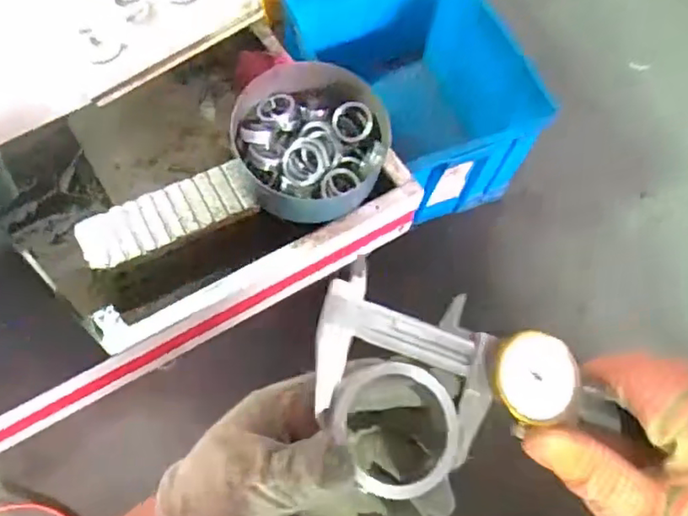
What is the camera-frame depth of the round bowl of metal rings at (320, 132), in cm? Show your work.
Edges: (310, 60), (310, 224)
Actual size across the line of sight: about 21.6 cm
Apparent size = 224 - 60 = 164 px
Focal length: about 600 px
Distance from the camera = focal length * actual size / apparent size = 600 * 21.6 / 164 = 79.0 cm
